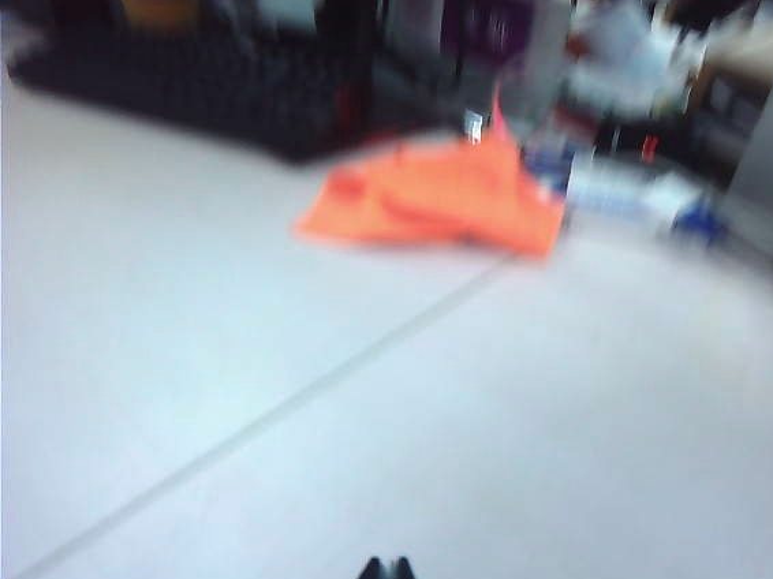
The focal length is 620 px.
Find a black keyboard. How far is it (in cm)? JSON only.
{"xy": [290, 94], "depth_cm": 61.9}
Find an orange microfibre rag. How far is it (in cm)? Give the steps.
Position in the image: (459, 190)
Endpoints: (328, 180), (558, 198)
Apparent size = sqrt((558 - 328)^2 + (198 - 180)^2) = 231 px
Physical size ≈ 20.7 cm
Depth = focal length * physical size / apparent size = 620 * 20.7 / 231 = 55.6 cm
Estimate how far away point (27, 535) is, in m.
0.29
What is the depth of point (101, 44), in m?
0.67
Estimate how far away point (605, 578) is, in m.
0.31
